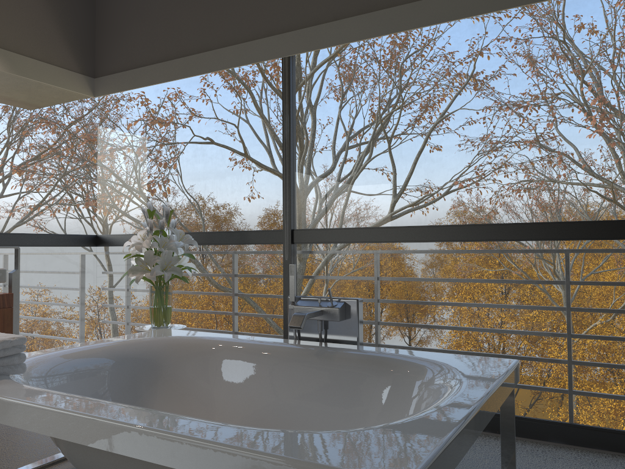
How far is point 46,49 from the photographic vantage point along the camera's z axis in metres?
3.98

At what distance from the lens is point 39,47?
12.9 ft

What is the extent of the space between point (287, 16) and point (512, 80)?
2.19 metres

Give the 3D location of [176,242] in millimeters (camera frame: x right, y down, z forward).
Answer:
(-828, 83, 3299)

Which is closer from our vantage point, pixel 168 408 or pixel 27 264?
pixel 168 408

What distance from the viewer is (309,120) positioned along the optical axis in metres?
5.40

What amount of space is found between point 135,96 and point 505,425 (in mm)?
6086

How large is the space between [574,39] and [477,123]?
1017mm

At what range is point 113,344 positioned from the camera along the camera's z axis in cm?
266

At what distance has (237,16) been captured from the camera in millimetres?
3653

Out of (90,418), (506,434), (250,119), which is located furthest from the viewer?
(250,119)

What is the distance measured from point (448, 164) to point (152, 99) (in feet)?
12.7

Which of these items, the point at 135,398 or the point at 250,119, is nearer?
the point at 135,398

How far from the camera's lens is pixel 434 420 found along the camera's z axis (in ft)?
4.67

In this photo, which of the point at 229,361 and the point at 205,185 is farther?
the point at 205,185

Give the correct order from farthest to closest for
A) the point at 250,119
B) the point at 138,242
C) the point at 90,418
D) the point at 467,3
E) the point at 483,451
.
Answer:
the point at 250,119 → the point at 138,242 → the point at 467,3 → the point at 483,451 → the point at 90,418

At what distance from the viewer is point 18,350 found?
80.1 inches

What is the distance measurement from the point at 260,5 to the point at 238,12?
18 centimetres

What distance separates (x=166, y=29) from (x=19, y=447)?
289 centimetres

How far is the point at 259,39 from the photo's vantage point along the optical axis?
3542mm

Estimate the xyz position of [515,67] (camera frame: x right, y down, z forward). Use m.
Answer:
(1.73, -1.38, 4.62)

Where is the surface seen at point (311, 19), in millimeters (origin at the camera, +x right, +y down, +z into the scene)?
(-6, -1305, 3367)

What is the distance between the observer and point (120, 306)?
8.69m
